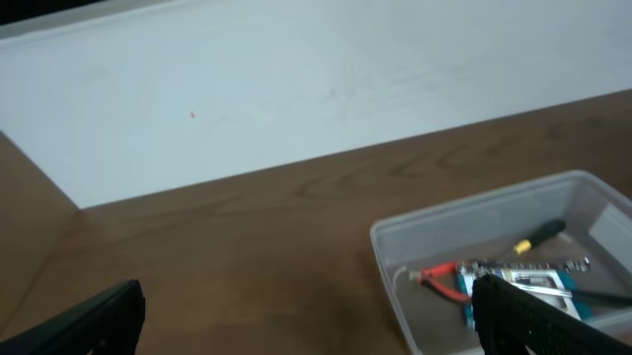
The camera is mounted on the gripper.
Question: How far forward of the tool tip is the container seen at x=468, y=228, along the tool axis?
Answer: 12.7in.

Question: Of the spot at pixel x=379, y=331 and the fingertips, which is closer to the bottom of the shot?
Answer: The spot at pixel x=379, y=331.

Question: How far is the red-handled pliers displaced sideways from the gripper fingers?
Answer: Right by 7.1in.

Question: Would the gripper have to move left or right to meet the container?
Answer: Right.

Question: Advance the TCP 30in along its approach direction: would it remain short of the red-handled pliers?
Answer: Nope.

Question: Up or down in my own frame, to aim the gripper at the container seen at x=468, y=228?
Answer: Down.

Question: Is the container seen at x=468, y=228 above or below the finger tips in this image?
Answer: Above.

